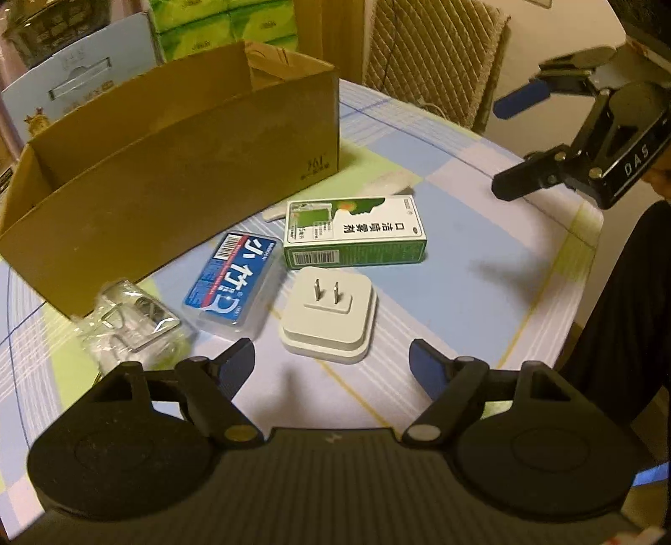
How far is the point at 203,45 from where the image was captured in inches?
16.29

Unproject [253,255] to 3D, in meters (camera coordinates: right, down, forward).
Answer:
(-0.069, -0.011, 0.246)

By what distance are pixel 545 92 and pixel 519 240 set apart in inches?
7.49

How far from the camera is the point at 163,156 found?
0.681 ft

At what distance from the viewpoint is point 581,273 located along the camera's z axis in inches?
10.67

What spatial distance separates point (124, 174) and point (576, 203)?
524 mm

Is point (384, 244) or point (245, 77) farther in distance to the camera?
point (245, 77)

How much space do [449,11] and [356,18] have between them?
0.39 metres

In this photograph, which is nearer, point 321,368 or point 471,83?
point 321,368

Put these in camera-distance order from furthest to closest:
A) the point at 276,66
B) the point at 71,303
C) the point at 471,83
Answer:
the point at 471,83 → the point at 276,66 → the point at 71,303

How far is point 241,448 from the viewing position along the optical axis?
5.7 cm

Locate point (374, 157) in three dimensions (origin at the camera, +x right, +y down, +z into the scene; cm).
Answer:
(4.6, -14.4, 38.6)

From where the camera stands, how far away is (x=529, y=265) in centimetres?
28.0

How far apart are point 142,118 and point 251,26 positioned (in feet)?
0.96

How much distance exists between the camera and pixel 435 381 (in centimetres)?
10.7

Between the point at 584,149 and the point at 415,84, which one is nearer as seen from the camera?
the point at 584,149

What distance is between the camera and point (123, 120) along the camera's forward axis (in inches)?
12.52

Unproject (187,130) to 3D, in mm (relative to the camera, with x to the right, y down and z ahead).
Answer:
(-117, -108, 205)

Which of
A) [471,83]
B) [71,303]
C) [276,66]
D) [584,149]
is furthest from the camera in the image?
[471,83]

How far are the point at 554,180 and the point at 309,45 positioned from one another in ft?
3.43

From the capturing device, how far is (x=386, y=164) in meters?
0.38

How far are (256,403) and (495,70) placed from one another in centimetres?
97.0

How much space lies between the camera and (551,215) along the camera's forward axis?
326 millimetres
